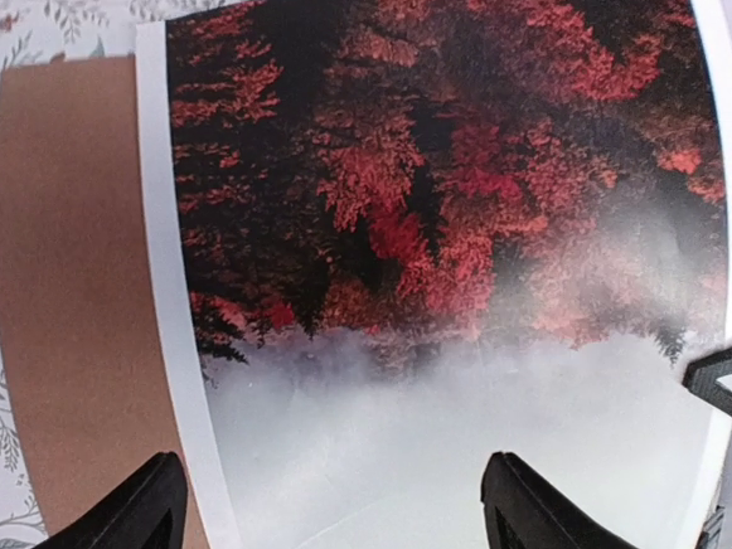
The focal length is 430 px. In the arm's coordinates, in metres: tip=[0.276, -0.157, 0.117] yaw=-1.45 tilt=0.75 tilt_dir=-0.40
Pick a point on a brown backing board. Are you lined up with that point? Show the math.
Brown backing board: at (78, 330)
Going straight down, the gripper lands at: (238, 412)
Error right in the image ≈ -0.076 m
Error up in the image ≈ 0.035 m
Image right, in the arm's axes = (cos(yaw), sin(yaw)) = (cos(-1.45), sin(-1.45)) = (0.121, -0.993)
Image up, in the arm's axes = (-sin(yaw), cos(yaw)) = (0.993, 0.121)
Move = error right × image right + error up × image up = -0.076 × (0.121, -0.993) + 0.035 × (0.993, 0.121) = (0.026, 0.080) m
Goal = tip + move = (0.276, -0.157) + (0.026, 0.080) = (0.302, -0.077) m
Length of the move = √(0.026² + 0.080²) = 0.084 m
Lined up (within 0.02 m)? 0.084 ≥ 0.02, so no
